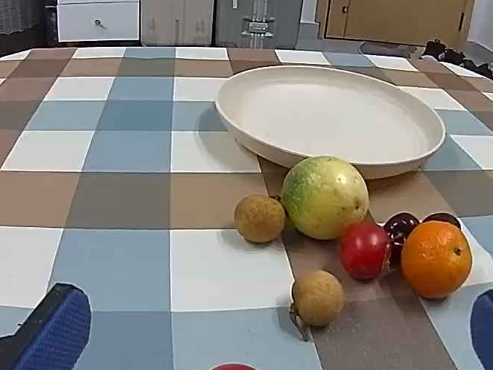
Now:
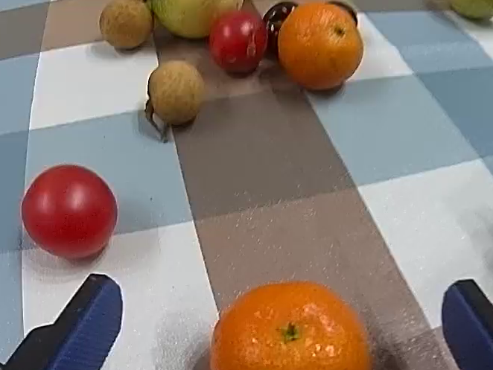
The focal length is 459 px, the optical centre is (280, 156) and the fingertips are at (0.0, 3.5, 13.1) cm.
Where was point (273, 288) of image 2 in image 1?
out of view
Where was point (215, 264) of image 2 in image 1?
out of view
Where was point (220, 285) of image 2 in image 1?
out of view
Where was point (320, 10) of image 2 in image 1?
[441, 229]
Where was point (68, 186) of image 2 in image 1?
out of view
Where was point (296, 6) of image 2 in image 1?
[415, 221]
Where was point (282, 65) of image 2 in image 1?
[403, 275]
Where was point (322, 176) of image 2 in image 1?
out of view
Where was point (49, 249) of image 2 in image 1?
out of view
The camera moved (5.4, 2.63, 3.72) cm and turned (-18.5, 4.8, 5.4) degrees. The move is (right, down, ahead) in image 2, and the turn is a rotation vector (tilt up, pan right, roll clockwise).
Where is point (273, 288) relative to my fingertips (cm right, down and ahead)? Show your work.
Same point in image 1: out of view, so can't triangulate
Estimated depth ≈ 13.3 cm
Right of the camera ≈ -0.2 cm
Down from the camera ≈ 4.0 cm
From the fingertips = (right, down, depth) - fingertips = (-0.2, 4.0, 13.3) - (0.0, 3.5, 13.1) = (-0.2, 0.5, 0.2) cm
If I closed now, would that point be between the fingertips? yes
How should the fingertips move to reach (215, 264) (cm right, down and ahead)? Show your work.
Same point in image 1: out of view, so can't triangulate
Estimated depth ≈ 17.2 cm
Right of the camera ≈ -2.5 cm
Down from the camera ≈ 4.2 cm
From the fingertips = (right, down, depth) - fingertips = (-2.5, 4.2, 17.2) - (0.0, 3.5, 13.1) = (-2.5, 0.7, 4.1) cm
If I closed now, would that point be between the fingertips? no
